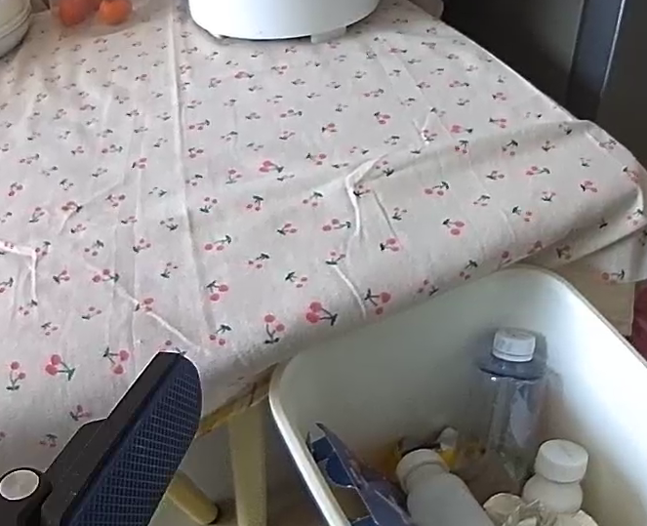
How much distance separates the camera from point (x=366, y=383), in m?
I'd say 0.434 m.
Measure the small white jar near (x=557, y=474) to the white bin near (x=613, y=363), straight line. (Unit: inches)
Roughly 4.0 in in a straight line.
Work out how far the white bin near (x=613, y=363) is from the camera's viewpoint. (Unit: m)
The white bin near (x=613, y=363) sits about 0.371 m away.
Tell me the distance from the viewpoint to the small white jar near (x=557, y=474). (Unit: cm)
Somewhere near 40.8 cm.
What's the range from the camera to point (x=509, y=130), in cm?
45.2 cm, roughly.
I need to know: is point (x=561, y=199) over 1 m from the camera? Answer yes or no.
No.
